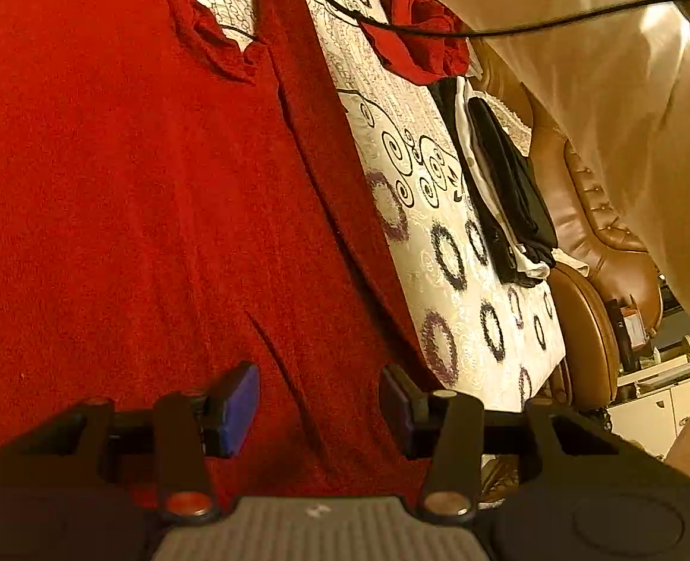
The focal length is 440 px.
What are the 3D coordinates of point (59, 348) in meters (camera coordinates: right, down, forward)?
(-0.082, 0.021, 0.107)

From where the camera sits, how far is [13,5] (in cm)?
11.2

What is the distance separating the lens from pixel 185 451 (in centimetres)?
7.2

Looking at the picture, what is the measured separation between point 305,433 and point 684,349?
2268mm

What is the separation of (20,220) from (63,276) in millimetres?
23

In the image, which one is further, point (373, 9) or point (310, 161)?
point (373, 9)

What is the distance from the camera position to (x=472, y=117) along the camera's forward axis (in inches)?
21.20

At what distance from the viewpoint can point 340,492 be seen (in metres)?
0.180

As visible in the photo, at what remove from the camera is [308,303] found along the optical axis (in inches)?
8.06

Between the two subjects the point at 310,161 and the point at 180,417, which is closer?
the point at 180,417

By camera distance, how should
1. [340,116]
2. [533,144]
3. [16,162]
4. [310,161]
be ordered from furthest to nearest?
[533,144], [340,116], [310,161], [16,162]

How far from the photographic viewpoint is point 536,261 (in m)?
0.522

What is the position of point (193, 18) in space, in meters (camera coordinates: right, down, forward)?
(-0.079, -0.139, 0.193)

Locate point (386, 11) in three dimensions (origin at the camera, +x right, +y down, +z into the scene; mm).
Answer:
(67, -401, 568)

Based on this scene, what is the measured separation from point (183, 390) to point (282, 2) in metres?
0.285

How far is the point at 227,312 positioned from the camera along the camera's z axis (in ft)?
0.539

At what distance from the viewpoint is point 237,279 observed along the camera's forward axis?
6.86 inches

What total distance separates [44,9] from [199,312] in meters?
0.146

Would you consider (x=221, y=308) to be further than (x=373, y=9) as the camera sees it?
No

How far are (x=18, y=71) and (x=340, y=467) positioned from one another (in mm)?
210

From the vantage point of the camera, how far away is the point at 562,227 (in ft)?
5.951

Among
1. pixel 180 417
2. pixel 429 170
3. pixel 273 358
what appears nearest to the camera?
pixel 180 417

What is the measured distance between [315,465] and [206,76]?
0.190 metres
